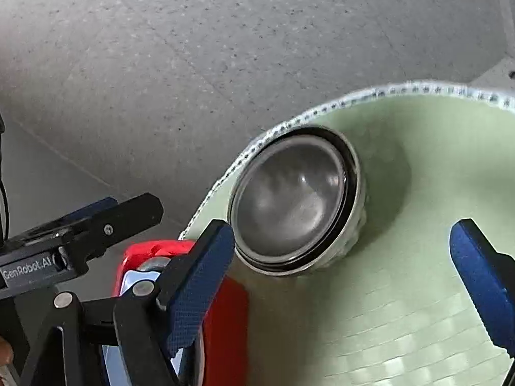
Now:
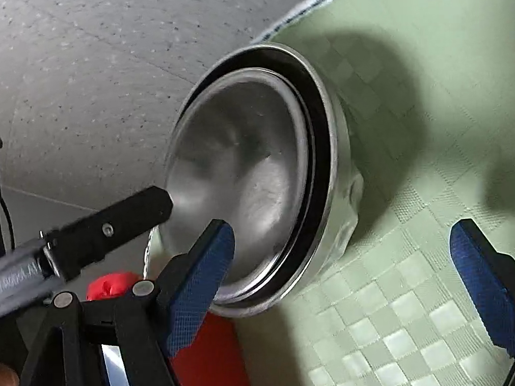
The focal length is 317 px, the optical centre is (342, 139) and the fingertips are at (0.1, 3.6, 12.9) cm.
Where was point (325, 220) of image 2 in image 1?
[340, 233]
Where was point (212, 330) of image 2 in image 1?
[227, 299]
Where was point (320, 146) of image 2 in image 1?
[349, 193]
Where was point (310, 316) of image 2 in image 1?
[316, 303]
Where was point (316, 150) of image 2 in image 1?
[347, 194]
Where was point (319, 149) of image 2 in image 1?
[348, 195]
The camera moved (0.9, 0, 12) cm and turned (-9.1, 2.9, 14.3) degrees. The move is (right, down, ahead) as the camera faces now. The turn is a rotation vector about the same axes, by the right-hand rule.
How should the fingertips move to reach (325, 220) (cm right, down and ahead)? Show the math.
In image 1: (340, 233)
Lens distortion: small
With the camera's turn undone = (340, 233) rotated by (9.1, -2.9, -14.3) degrees = (341, 180)
Shift in y = 180 - 220 = -40 px
Pixels from centre = 180 - 139 = 41 px
Depth = (focal length * move down - pixels from centre * move ahead) / shift = (317 * 0 - 41 * 12) / (-40) = (0 - 492) / (-40) = -492 / (-40) = 12.3 cm
Right of the camera = (x - centre x) * depth / focal length = (325 - 342) * 12.3 / 317 = -0.7 cm
Down from the camera = (y - centre y) * depth / focal length = (220 - 139) * 12.3 / 317 = 3.1 cm
From the fingertips = (right, down, depth) - fingertips = (-0.7, 3.1, 12.3) - (0.1, 3.6, 12.9) = (-0.8, -0.5, -0.6) cm
If I closed now, would that point be between the fingertips? yes
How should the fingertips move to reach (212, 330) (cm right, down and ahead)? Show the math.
In image 1: (227, 299)
Lens distortion: too large to triangulate
Depth ~ 17.9 cm
Right of the camera ~ -9.2 cm
Down from the camera ~ 13.5 cm
From the fingertips = (right, down, depth) - fingertips = (-9.2, 13.5, 17.9) - (0.1, 3.6, 12.9) = (-9.3, 9.9, 5.0) cm
If I closed now, would that point be between the fingertips? no
